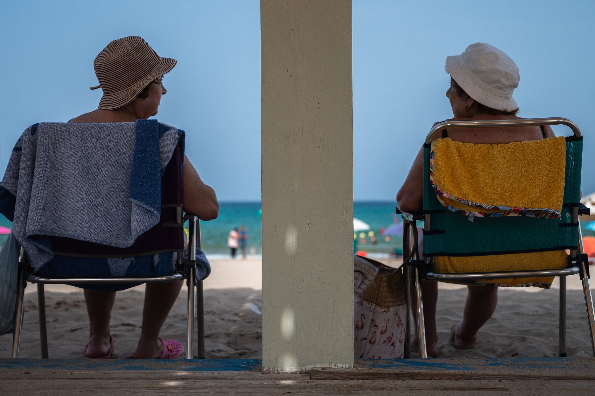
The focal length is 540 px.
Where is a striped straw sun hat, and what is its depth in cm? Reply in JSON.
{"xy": [127, 70], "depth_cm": 200.9}
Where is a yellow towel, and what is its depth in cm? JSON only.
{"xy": [500, 177], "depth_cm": 174.2}
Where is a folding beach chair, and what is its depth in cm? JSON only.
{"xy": [140, 246], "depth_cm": 177.8}
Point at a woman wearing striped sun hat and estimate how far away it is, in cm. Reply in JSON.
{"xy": [131, 105], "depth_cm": 205.0}
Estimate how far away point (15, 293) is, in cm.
178.4
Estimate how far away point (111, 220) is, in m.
1.734
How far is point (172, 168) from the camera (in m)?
1.770
